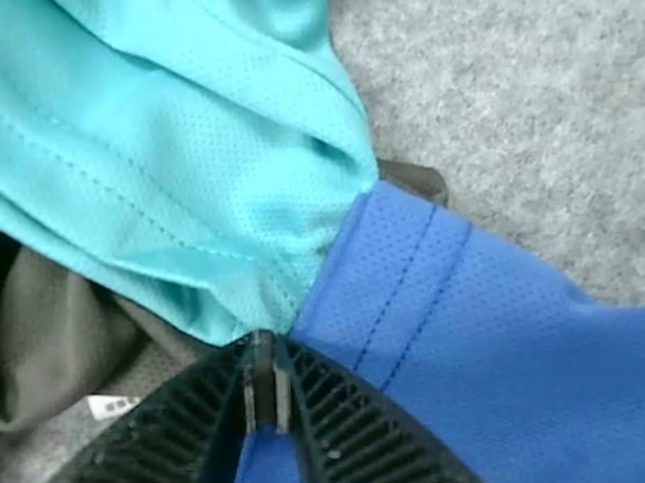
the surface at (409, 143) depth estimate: 13.7 cm
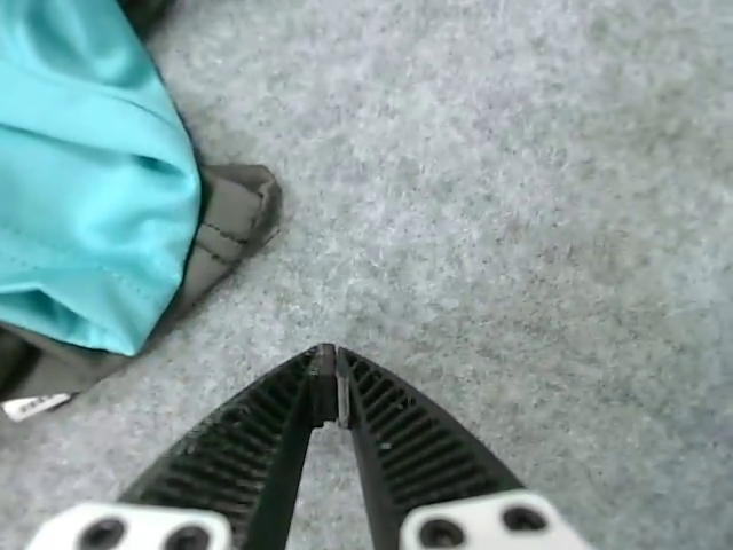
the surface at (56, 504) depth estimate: 13.4 cm
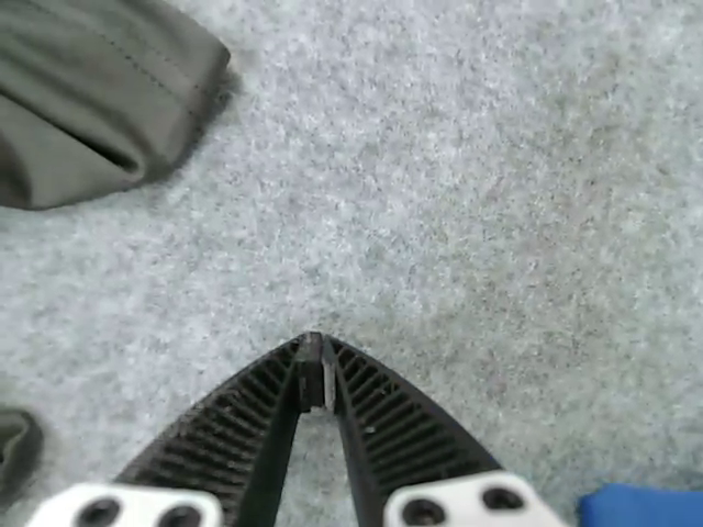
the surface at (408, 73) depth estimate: 13.9 cm
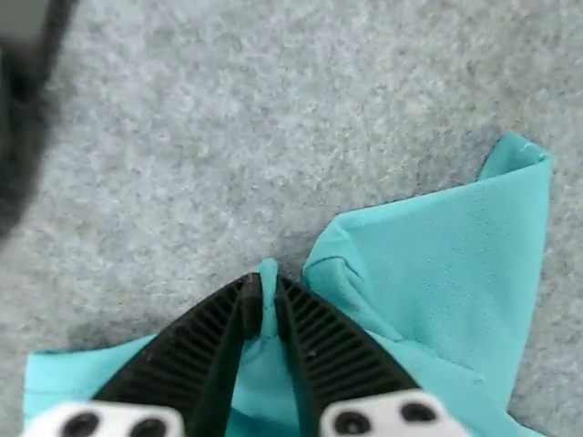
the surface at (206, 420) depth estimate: 8.2 cm
